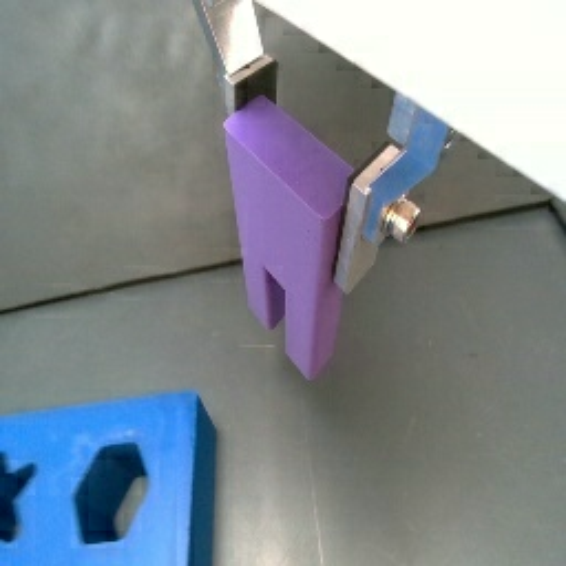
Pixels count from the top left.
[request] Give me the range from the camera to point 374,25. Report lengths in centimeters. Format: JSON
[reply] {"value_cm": 6.9}
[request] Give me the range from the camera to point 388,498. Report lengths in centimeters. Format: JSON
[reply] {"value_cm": 22.3}
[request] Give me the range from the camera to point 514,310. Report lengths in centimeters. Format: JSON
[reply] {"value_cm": 27.6}
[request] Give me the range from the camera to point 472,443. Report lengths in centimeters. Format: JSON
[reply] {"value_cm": 23.3}
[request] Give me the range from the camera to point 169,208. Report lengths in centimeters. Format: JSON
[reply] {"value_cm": 31.4}
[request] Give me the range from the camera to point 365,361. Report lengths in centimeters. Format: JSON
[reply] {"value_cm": 27.0}
